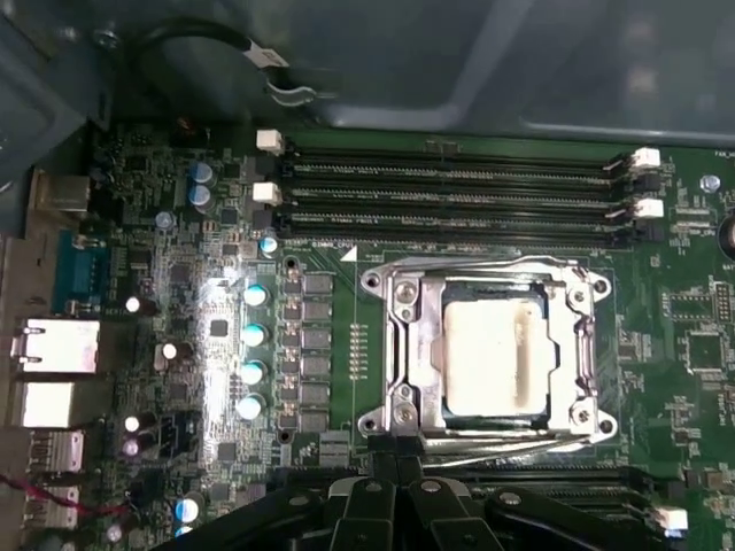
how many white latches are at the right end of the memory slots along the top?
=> There are two white latches at that end.
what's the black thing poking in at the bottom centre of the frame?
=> the robot's gripper
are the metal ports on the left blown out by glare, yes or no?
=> Yes
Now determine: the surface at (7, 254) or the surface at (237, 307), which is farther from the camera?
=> surface at (237, 307)
